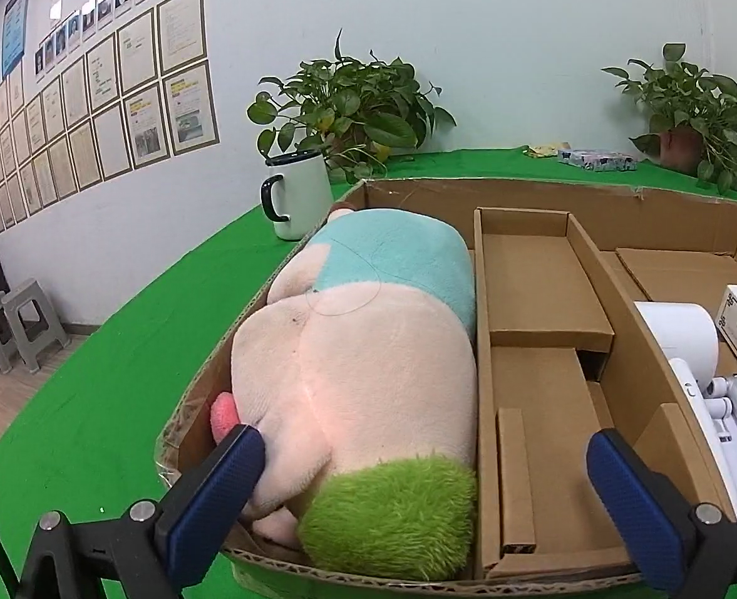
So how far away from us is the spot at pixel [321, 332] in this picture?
Roughly 13.2 cm
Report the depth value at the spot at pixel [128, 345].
Roughly 34.5 cm
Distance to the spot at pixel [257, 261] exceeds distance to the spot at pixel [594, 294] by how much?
Roughly 26.7 cm
